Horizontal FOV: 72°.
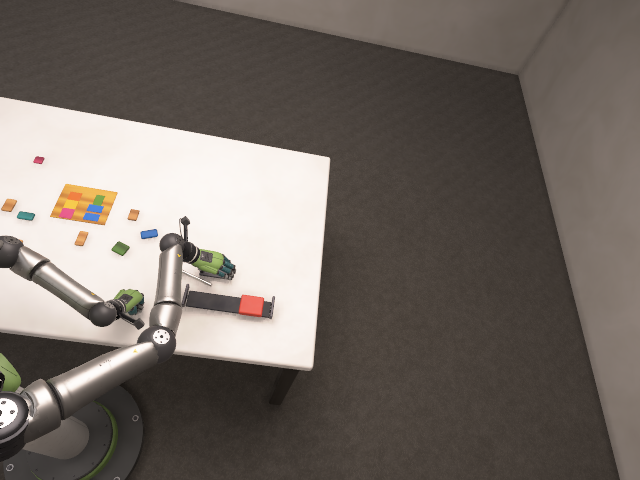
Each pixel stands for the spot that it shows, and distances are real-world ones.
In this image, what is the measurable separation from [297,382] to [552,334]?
1.58m

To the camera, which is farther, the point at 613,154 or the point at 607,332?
the point at 613,154

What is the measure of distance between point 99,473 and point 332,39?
3439 mm

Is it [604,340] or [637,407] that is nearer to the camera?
[637,407]

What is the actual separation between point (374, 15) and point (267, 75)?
105.5 centimetres

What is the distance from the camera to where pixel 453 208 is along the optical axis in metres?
3.00

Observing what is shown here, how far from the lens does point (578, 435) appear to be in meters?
2.34

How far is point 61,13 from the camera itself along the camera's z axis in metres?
3.28

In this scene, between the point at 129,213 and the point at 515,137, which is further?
the point at 515,137

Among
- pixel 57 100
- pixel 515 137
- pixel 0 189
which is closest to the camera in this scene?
pixel 0 189

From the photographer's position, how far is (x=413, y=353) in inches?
94.79

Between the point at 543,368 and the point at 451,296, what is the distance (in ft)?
2.10

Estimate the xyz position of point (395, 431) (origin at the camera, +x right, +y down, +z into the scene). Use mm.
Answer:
(376, 954, 2180)

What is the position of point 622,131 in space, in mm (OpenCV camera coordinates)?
(1813, -650, 2622)

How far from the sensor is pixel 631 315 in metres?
2.35

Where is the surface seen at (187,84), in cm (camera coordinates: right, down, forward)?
(-95.1, -111.6, 313.9)

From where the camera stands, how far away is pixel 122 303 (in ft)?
4.49

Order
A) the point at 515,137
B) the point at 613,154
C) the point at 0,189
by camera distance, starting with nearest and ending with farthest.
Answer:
the point at 0,189, the point at 613,154, the point at 515,137

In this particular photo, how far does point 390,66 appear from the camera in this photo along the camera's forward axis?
3.68 meters

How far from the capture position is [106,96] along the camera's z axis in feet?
9.66

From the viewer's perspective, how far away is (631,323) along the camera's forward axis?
7.689 feet

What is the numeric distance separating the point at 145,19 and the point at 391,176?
2.29 metres

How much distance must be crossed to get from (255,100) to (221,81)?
0.30 meters
